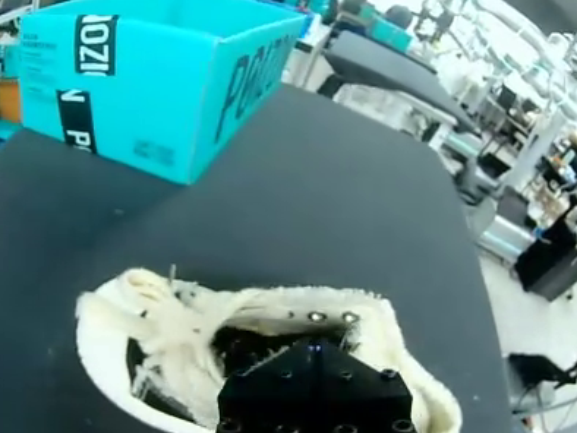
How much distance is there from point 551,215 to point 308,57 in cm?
249.2

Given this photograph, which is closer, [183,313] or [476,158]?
[183,313]

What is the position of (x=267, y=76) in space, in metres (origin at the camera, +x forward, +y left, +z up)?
(0.441, 0.036, 0.215)

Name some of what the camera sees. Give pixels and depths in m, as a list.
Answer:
- shoe (151, 328): 0.137 m

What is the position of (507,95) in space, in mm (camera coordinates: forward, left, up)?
(2757, -2500, 1482)

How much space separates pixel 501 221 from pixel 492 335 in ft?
5.61

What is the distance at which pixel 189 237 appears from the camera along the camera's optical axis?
10.63 inches

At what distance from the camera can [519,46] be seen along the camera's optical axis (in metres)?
1.31

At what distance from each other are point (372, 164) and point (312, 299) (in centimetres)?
36.5

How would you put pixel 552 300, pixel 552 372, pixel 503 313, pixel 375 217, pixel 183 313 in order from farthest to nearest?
pixel 552 300
pixel 503 313
pixel 552 372
pixel 375 217
pixel 183 313

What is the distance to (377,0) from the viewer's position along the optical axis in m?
4.21

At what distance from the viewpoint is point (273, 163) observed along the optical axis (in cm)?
39.1

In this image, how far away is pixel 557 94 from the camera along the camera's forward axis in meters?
1.16

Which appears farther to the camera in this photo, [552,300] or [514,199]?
[552,300]

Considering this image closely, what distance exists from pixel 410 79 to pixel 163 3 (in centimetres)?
116.9

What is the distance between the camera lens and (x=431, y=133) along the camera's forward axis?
1245 mm

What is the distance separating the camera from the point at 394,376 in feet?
0.28

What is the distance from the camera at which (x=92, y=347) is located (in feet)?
0.45
